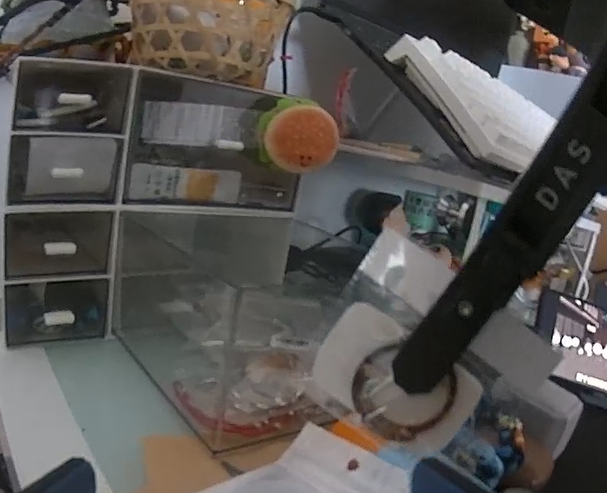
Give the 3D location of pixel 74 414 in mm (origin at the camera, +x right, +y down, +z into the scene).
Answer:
(-118, 84, 222)

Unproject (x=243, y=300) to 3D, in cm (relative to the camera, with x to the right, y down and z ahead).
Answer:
(-2.4, 2.2, 19.7)

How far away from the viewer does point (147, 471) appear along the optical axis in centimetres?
19.2

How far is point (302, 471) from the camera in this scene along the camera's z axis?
8.17 inches

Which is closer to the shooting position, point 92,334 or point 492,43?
point 92,334

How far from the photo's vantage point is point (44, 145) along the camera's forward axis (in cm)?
25.7

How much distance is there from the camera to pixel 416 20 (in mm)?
531

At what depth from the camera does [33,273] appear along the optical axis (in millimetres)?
270

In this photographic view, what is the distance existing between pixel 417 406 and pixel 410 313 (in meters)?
0.03

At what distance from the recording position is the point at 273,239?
386 millimetres

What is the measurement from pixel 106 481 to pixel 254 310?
99mm

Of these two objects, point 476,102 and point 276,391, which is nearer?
point 276,391

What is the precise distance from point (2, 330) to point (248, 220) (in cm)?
19.2

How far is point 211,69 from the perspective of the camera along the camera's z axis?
0.982 feet

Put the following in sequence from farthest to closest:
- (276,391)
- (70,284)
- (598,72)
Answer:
(70,284)
(276,391)
(598,72)

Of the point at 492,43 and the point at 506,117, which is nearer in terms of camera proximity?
the point at 506,117

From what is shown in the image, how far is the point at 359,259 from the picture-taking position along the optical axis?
60.6 cm

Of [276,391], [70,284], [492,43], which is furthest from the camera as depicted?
[492,43]

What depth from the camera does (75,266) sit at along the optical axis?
0.945 ft

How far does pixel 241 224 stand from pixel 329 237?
0.28 meters

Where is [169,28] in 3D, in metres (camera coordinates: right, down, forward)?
(-0.079, -0.140, 0.280)

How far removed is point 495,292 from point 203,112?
0.25 meters

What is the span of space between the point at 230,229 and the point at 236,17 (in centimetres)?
15.3
